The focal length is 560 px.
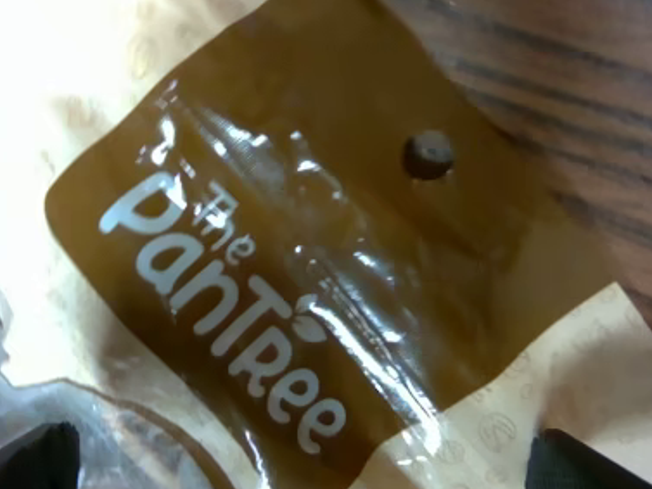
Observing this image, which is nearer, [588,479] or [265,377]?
[588,479]

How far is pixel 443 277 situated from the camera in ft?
0.305

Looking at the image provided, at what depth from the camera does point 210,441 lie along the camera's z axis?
0.107 metres

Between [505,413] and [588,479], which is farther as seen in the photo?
[505,413]

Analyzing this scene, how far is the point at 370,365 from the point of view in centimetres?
9.7

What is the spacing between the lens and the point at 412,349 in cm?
9.5

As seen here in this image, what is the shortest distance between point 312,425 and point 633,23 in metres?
0.081

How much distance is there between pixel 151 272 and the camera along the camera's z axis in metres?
0.097

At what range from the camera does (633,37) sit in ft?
0.262

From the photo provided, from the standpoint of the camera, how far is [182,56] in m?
0.088

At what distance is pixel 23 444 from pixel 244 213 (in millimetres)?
48

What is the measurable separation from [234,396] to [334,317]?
0.025 meters

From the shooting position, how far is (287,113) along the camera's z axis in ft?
0.291

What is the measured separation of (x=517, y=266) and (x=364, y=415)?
3.7cm

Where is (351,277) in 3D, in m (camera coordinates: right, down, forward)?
(0.004, 0.005, 0.093)

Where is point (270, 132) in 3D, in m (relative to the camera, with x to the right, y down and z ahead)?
(-0.009, -0.018, 0.089)

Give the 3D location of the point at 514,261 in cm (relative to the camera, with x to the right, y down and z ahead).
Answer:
(3.1, 0.3, 9.3)

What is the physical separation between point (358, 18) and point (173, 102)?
0.032 m

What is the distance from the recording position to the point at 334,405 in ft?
0.328
